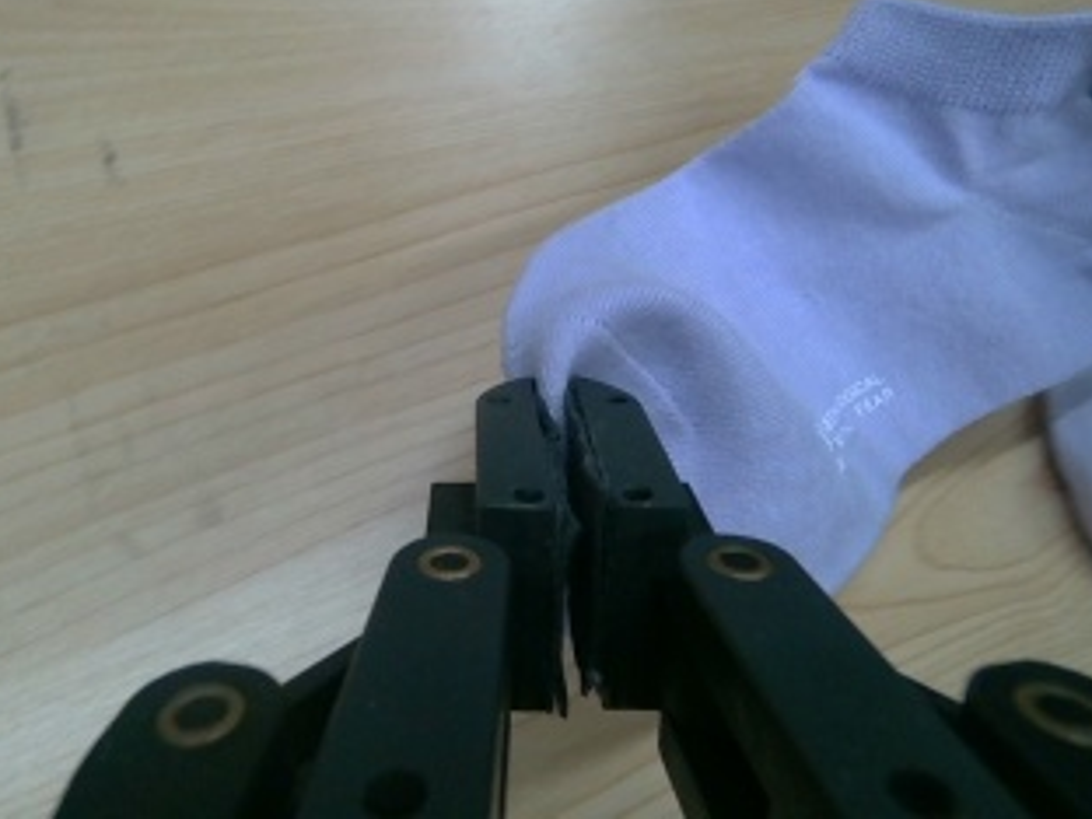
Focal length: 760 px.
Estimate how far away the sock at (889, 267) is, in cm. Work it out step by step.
Real span ≈ 8.3 cm
Edge pixels: (766, 112), (997, 403)
Span in pixels = sqrt((997 - 766)^2 + (403 - 112)^2) = 372 px
Depth = focal length * real span / span in pixels = 760 * 8.3 / 372 = 17.0 cm
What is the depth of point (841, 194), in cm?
16.2
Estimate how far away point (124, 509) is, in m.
0.155
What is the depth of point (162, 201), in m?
0.191
